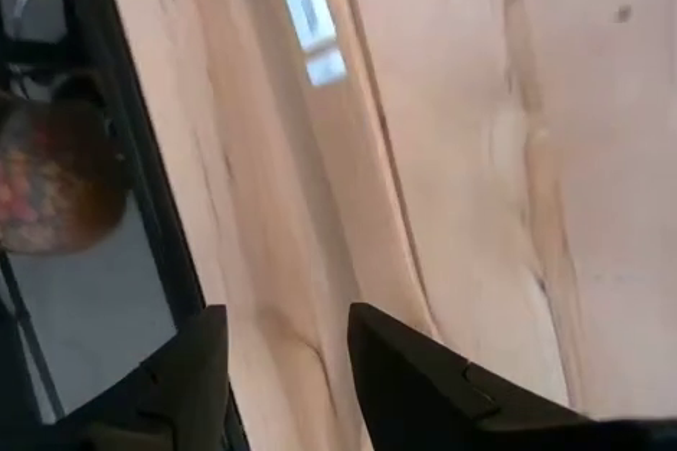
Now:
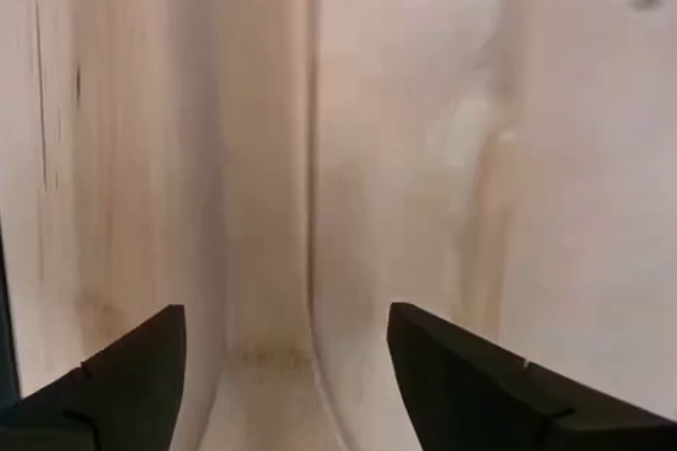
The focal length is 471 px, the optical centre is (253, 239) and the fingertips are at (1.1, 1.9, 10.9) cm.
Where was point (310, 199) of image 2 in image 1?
[403, 212]
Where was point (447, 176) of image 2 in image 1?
[501, 171]
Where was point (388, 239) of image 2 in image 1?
[468, 228]
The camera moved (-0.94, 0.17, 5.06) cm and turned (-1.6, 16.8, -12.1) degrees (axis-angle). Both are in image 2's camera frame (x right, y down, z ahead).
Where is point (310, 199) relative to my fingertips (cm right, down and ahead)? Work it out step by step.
In image 1: (403, 212)
Lens distortion: small
With the camera's turn undone = (403, 212) rotated by (1.6, -16.8, 12.1) degrees = (265, 217)
Shift in x = 265 - 310 = -45 px
Pixels from centre = 265 - 253 = 12 px
Depth = (focal length × move right - pixels from centre × move ahead) / shift = (471 × (-0.94) - 12 × 5.06) / (-45) = (-442.74 - 60.72) / (-45) = -503.46 / (-45) = 11.2 cm
Right of the camera = (x - centre x) × depth / focal length = (310 - 253) × 11.2 / 471 = 1.4 cm
Down from the camera = (y - centre y) × depth / focal length = (199 - 239) × 11.2 / 471 = -1.0 cm
From the fingertips = (right, down, depth) - fingertips = (1.4, -1.0, 11.2) - (1.1, 1.9, 10.9) = (0.3, -2.9, 0.3) cm
Would the fingertips close on that exact spot? no
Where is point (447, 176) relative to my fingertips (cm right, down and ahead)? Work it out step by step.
In image 1: (501, 171)
Lens distortion: small
With the camera's turn undone = (501, 171) rotated by (1.6, -16.8, 12.1) degrees = (354, 200)
Shift in x = 354 - 447 = -93 px
Pixels from centre = 354 - 253 = 101 px
Depth = (focal length × move right - pixels from centre × move ahead) / shift = (471 × (-0.94) - 101 × 5.06) / (-93) = (-442.74 - 511.06) / (-93) = -953.8 / (-93) = 10.3 cm
Right of the camera = (x - centre x) × depth / focal length = (447 - 253) × 10.3 / 471 = 4.2 cm
Down from the camera = (y - centre y) × depth / focal length = (176 - 239) × 10.3 / 471 = -1.4 cm
From the fingertips = (right, down, depth) - fingertips = (4.2, -1.4, 10.3) - (1.1, 1.9, 10.9) = (3.1, -3.3, -0.6) cm
Would the fingertips close on that exact spot? no
